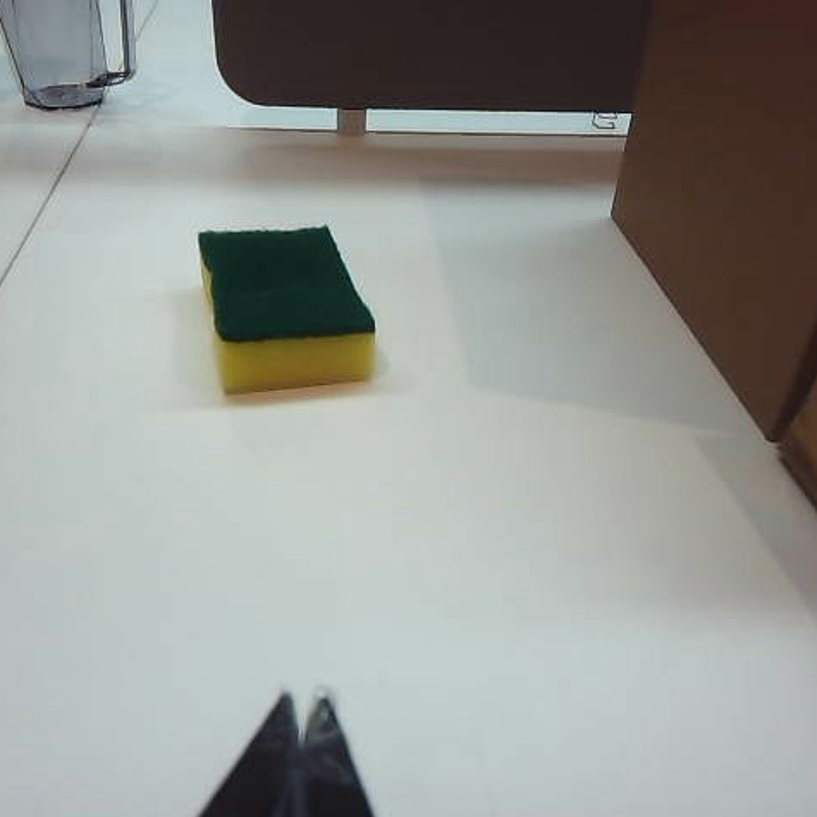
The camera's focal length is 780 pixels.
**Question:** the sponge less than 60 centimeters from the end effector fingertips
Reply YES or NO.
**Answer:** YES

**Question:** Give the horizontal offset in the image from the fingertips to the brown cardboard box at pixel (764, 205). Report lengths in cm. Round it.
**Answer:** right: 17 centimeters

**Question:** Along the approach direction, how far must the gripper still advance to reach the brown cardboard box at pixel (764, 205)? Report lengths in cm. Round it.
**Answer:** 28 centimeters

